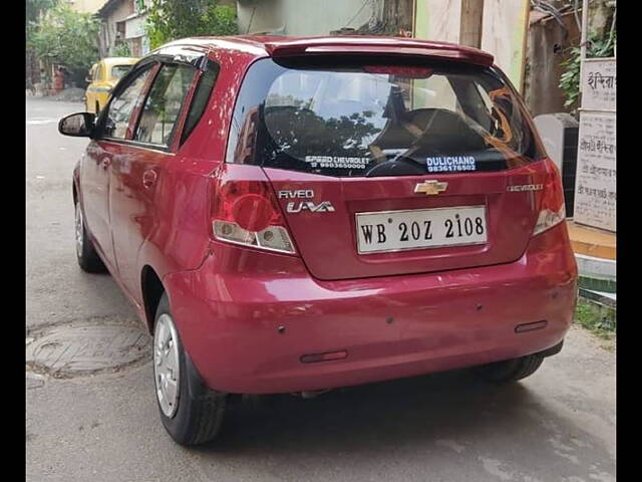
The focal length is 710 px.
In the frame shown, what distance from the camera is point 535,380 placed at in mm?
3834

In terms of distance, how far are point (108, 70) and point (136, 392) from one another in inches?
587

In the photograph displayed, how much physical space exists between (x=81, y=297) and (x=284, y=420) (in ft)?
8.08

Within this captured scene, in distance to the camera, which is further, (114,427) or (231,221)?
(114,427)

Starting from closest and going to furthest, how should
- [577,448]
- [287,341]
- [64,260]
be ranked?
[287,341] → [577,448] → [64,260]

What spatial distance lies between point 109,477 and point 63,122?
2622 millimetres

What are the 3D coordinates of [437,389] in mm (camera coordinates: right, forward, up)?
(606, 3678, -767)

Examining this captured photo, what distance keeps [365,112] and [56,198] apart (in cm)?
715

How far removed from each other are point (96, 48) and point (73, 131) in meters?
34.9

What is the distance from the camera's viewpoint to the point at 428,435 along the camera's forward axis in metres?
3.22

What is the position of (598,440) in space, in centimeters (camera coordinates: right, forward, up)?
(126, 323, -91)

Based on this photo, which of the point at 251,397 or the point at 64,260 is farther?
the point at 64,260

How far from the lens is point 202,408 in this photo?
116 inches

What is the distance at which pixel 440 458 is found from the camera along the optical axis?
3029 millimetres

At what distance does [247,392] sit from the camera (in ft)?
8.92

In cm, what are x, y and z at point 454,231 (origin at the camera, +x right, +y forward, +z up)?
(55, 290, 4)

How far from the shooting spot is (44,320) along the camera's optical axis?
475 centimetres

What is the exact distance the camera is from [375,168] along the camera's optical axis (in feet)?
9.07

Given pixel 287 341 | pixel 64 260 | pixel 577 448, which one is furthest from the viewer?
pixel 64 260

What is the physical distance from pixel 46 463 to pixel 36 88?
4145 centimetres

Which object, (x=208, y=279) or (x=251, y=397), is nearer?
(x=208, y=279)

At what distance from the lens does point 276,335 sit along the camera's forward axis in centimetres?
261

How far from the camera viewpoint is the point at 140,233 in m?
3.46
